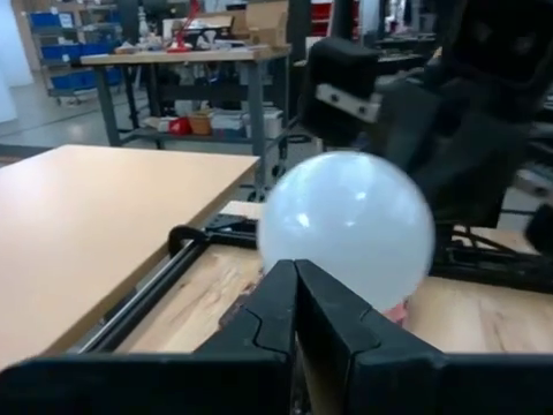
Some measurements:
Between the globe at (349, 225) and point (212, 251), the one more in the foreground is the globe at (349, 225).
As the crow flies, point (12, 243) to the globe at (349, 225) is 0.76 m.
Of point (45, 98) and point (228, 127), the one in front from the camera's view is point (228, 127).
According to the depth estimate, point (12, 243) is 0.67 m from the camera.
